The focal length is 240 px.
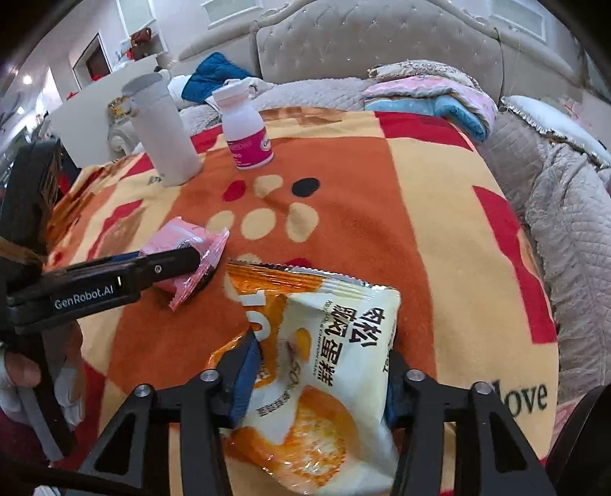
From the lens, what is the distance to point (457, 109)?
19.17 inches

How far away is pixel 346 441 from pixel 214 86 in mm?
1743

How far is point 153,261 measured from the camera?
12.7 centimetres

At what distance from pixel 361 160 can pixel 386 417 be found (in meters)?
0.235

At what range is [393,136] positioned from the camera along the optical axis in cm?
25.5

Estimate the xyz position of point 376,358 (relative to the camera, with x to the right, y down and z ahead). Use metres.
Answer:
(0.023, 0.029, 0.072)

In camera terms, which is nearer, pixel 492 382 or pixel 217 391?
pixel 217 391

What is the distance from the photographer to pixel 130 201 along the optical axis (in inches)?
11.73

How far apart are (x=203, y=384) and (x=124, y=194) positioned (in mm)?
435

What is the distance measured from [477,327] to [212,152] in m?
0.391

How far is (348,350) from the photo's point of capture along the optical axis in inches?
3.04

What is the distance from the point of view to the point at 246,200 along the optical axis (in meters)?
0.219

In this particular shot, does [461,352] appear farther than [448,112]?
No

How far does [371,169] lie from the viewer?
0.216 meters

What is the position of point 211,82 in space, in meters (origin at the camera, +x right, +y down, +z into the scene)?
(-0.638, -1.256, 1.093)

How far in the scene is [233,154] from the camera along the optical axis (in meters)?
0.244

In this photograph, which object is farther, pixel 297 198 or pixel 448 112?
pixel 448 112

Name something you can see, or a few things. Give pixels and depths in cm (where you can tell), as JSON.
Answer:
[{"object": "grey quilt", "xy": [565, 214]}, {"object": "blanket", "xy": [382, 229], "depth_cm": 16.1}]
